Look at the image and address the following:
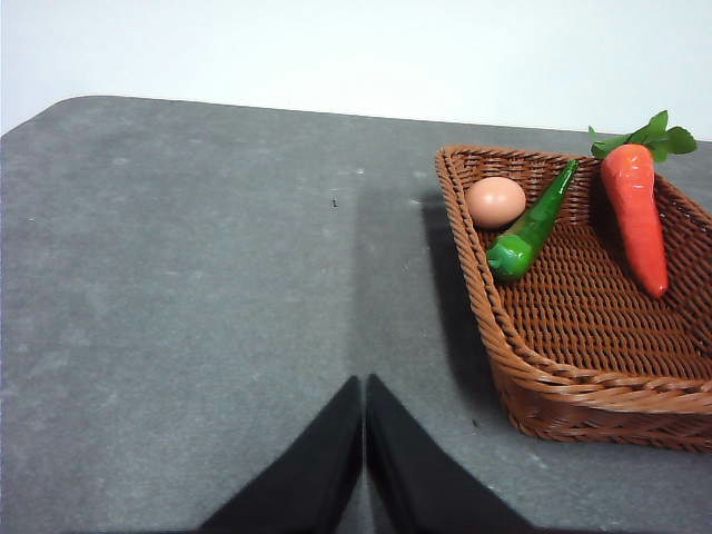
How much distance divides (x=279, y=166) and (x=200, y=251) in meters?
0.184

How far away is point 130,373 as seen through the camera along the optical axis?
0.277m

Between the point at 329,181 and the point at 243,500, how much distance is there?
46.1 centimetres

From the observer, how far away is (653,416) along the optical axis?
23.5 centimetres

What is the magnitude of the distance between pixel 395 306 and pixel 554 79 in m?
0.520

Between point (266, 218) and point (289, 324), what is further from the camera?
point (266, 218)

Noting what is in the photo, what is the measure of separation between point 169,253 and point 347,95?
413mm

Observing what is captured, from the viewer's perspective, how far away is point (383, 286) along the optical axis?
37.0 cm

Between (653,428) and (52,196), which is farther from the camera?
(52,196)

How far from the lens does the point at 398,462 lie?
0.266 feet

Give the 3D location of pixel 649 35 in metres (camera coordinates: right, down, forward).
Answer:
(0.382, -0.312, 0.680)

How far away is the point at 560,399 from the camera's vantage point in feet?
0.691

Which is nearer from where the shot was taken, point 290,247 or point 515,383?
point 515,383

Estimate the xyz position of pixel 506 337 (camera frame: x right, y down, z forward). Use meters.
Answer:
(0.065, 0.032, 0.232)

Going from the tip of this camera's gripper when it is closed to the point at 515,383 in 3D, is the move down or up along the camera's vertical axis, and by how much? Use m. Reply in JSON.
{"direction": "down", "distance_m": 0.021}

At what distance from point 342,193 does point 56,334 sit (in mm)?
279

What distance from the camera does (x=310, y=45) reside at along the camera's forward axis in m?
0.662

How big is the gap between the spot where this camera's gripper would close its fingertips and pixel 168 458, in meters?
0.157

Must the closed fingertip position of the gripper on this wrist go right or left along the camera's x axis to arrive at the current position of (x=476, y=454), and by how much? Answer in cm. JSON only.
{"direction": "right", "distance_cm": 5.5}

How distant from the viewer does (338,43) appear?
66.4 cm

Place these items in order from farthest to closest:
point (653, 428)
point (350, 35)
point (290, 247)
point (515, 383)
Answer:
point (350, 35) > point (290, 247) > point (653, 428) > point (515, 383)

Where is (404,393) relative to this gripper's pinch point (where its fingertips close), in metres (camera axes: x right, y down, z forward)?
(0.021, 0.041, 0.160)

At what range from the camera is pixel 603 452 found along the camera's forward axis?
26.3cm

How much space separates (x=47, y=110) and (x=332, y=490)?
2.280 feet

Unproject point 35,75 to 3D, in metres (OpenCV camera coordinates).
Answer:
(-0.429, -0.251, 0.659)

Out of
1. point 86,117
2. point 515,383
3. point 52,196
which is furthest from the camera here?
point 86,117

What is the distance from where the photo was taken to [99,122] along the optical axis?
597 millimetres
